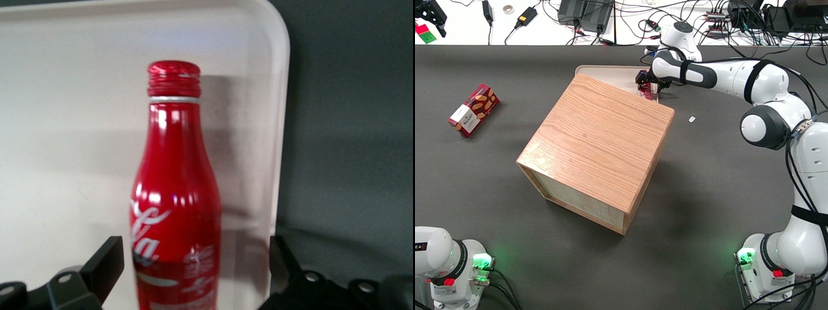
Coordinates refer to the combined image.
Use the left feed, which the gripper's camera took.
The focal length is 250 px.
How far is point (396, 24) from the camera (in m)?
0.128
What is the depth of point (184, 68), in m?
0.126
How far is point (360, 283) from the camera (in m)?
0.091
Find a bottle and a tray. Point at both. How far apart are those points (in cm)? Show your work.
Bottle: at (174, 212), depth: about 12.2 cm
Tray: at (65, 97), depth: about 18.3 cm
Offset across the image: about 11.5 cm
Depth offset = 18.3 - 12.2 = 6.1 cm
Total distance = sqrt(offset across the image^2 + depth offset^2) = sqrt(11.5^2 + 6.1^2) = 13.0 cm
